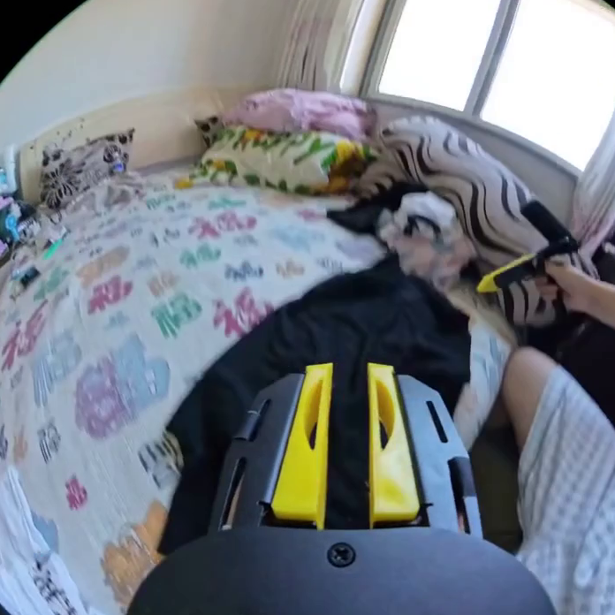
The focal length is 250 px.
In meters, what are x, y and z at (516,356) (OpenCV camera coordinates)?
(0.530, 0.102, 0.478)

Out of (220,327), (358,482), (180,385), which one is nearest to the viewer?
(358,482)

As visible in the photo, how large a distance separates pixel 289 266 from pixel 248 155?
3.340ft

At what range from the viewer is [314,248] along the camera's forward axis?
77.0 centimetres

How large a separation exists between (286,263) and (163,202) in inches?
34.15

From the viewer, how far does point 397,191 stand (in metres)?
0.920

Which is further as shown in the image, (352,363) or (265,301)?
(265,301)

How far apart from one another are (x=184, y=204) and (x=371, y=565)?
1287 millimetres

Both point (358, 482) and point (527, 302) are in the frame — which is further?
point (527, 302)

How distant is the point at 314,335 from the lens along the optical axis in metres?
0.487

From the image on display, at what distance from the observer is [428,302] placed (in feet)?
1.815

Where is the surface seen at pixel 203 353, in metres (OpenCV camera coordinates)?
(-0.197, 0.080, 0.445)

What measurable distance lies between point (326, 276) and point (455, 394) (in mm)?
427

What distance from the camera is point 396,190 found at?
926mm

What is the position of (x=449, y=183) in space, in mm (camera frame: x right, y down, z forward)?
(476, -469, 750)

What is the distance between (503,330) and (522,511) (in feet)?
1.662

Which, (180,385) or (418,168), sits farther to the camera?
(418,168)

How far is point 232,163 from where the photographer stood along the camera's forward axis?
1.317 metres

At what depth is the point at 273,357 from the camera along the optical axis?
0.442m

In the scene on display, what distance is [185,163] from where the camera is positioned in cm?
171.5

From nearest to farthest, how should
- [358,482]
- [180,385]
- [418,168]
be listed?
[358,482], [180,385], [418,168]

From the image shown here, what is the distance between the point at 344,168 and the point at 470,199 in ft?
2.494

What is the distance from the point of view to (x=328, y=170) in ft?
3.727
